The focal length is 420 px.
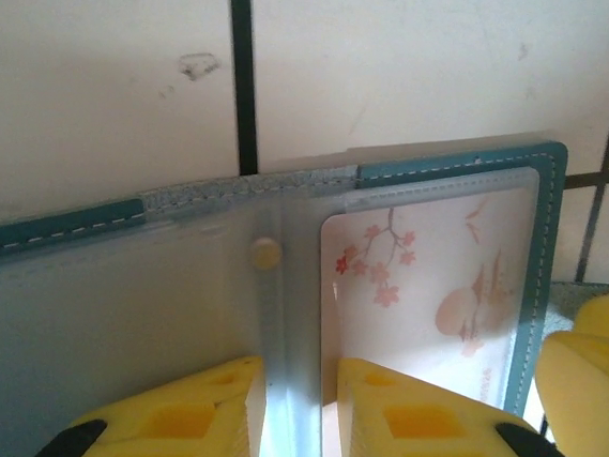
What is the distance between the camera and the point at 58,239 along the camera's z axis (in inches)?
2.85

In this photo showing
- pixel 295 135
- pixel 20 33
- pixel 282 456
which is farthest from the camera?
pixel 282 456

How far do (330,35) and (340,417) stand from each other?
7.5 centimetres

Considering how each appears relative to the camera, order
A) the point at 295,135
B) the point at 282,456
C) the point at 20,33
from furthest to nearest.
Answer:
the point at 282,456
the point at 295,135
the point at 20,33

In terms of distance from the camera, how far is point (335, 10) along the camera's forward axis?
77mm

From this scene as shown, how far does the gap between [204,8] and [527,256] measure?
0.328 ft

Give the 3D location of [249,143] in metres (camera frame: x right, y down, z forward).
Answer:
(-0.010, -0.016, 0.080)

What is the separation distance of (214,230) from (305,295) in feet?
0.083

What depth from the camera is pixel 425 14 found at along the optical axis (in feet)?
0.275

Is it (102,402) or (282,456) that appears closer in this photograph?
(102,402)

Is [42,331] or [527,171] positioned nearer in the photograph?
[42,331]

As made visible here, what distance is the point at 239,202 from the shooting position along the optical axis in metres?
0.082

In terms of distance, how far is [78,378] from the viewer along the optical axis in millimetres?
81

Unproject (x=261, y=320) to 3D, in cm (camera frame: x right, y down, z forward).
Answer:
(-0.9, 2.0, 9.1)

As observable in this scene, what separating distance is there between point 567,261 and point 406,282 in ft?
0.188

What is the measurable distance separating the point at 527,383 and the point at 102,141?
0.445ft

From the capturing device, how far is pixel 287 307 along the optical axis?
0.092 meters

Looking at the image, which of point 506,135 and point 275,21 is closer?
point 275,21

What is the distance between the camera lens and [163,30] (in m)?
0.068

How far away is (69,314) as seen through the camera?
3.03 inches

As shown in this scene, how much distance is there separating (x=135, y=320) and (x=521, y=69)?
0.327ft

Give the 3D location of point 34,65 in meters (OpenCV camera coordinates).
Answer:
(-0.042, -0.025, 0.064)

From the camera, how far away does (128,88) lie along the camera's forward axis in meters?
0.069
